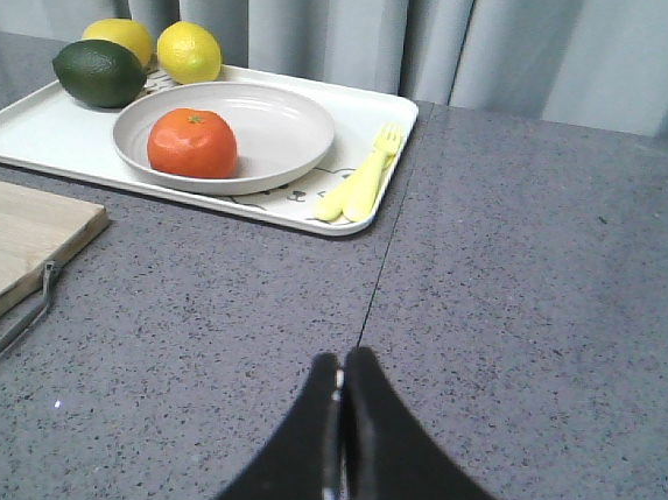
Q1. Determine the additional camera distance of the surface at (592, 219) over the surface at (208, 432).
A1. about 18.4 cm

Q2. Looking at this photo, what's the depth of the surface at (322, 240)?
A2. about 44.2 cm

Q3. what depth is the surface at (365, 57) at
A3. about 66.0 cm

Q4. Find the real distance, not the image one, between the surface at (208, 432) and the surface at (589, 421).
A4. about 20.9 cm

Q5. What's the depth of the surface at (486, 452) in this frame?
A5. about 30.6 cm

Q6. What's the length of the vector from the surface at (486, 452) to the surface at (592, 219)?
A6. about 26.5 cm

